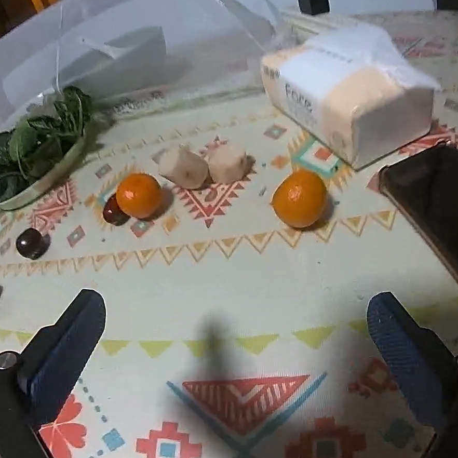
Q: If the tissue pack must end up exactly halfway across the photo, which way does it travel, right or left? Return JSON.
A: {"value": "left"}
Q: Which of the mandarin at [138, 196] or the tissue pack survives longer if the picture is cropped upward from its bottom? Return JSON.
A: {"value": "the tissue pack"}
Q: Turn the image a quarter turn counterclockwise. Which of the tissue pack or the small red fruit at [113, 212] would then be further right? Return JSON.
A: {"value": "the small red fruit"}
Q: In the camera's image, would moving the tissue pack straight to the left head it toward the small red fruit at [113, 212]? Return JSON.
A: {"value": "yes"}
